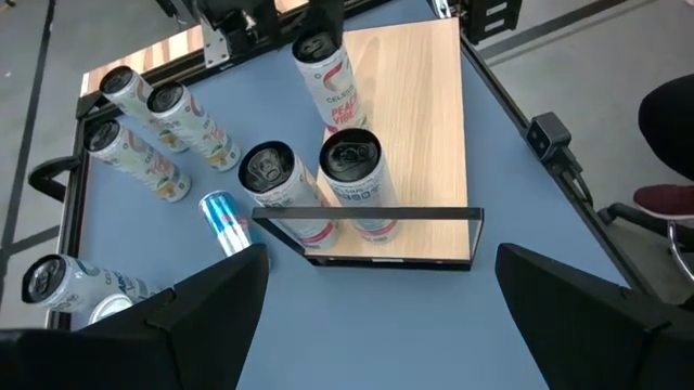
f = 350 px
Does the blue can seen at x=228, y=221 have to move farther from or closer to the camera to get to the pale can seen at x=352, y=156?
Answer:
closer
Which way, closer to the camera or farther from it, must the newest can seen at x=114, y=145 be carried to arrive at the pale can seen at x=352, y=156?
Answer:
closer
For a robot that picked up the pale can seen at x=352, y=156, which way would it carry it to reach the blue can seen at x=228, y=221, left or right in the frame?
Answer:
left
